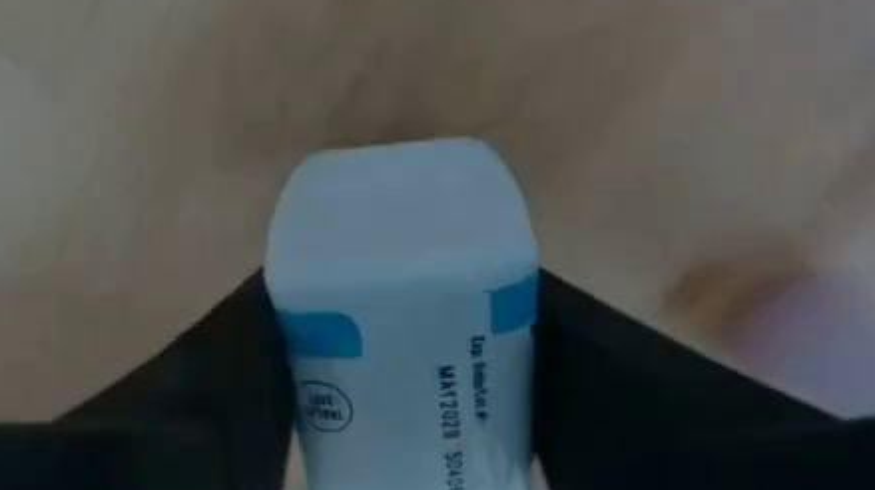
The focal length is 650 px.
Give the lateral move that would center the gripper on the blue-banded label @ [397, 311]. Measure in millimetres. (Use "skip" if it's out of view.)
Left 3 mm.
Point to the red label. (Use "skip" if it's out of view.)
skip
